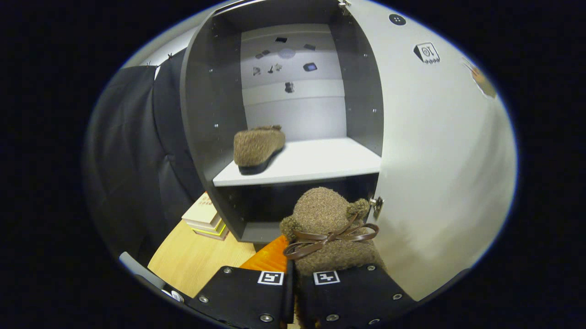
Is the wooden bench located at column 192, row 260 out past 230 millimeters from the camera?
Yes
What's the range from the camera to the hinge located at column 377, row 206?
Approximately 275 millimeters
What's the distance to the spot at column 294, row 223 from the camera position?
Approximately 121 millimeters
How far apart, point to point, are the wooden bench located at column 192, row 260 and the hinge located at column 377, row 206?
Approximately 613 millimeters
